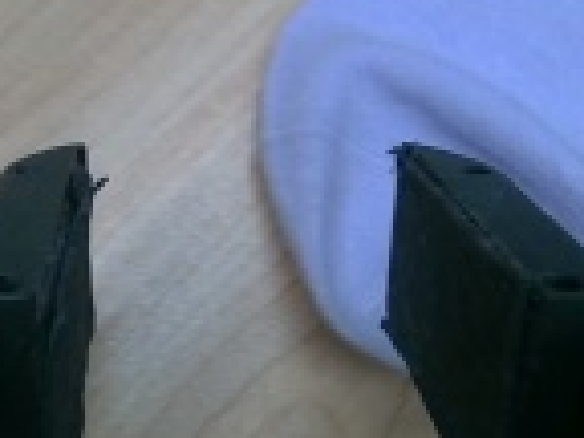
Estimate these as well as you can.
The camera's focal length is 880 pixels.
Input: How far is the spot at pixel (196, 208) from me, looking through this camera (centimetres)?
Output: 13.4 centimetres
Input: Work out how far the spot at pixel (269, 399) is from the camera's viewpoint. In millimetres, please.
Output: 126 millimetres
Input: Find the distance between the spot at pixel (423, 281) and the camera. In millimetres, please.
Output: 96 millimetres
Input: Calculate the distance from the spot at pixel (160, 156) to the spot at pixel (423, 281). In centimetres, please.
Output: 5.5 centimetres
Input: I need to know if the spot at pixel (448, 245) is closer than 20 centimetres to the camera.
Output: yes
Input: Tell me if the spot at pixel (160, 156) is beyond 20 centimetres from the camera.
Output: no
